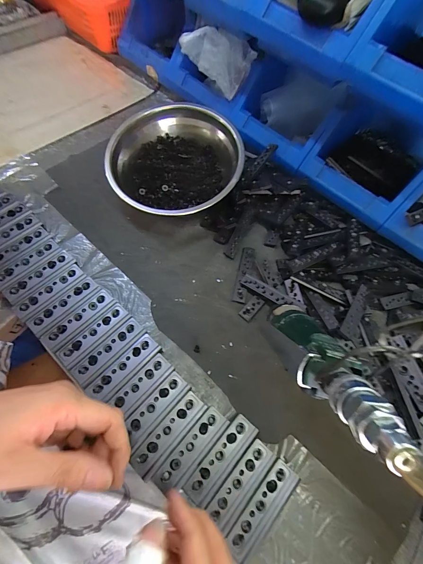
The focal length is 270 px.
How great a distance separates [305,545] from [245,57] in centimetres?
65.8

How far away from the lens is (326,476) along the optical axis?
28.8 cm

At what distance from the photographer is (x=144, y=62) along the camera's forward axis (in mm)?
533

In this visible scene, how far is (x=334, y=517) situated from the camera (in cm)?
27.2

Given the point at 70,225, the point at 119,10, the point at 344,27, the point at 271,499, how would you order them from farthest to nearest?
the point at 119,10, the point at 70,225, the point at 344,27, the point at 271,499

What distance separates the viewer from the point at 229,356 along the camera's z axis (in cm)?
33.4

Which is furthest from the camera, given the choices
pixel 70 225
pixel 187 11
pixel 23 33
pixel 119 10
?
pixel 23 33

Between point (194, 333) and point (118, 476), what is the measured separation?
6.53 inches

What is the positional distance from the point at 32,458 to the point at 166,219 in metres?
0.32

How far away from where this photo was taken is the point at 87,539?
0.37 m

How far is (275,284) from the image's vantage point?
1.227 feet

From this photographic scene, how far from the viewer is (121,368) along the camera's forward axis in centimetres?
31.2

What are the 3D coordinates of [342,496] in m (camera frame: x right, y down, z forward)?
(0.134, 0.220, 0.281)

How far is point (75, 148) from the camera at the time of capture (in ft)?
1.55

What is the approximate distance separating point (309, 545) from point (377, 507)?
0.264 ft

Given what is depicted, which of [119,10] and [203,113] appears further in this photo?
[119,10]

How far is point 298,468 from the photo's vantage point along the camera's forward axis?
0.28 m

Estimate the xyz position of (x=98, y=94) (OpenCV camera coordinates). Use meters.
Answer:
(-0.225, -0.373, 0.544)

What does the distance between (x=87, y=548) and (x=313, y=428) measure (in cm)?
34.3

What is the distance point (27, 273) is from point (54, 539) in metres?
0.35

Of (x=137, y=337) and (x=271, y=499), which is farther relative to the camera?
(x=137, y=337)

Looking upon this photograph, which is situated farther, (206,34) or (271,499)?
(206,34)

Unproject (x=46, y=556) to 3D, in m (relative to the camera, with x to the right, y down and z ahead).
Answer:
(-0.209, 0.346, 0.345)
